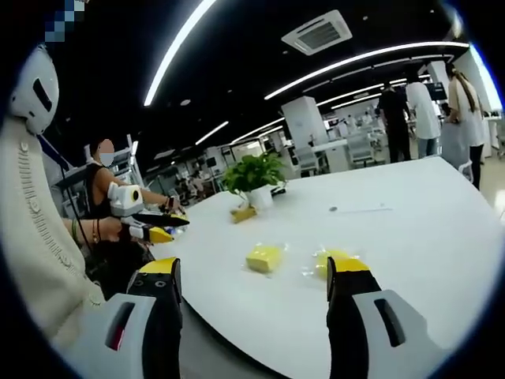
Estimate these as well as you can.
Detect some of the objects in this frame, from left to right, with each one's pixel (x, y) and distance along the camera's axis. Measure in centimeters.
- green potted plant: [251, 176], 85.8 cm
- yellow wrapped package: [263, 259], 43.2 cm
- office chair: [308, 161], 360.9 cm
- office chair: [360, 150], 268.8 cm

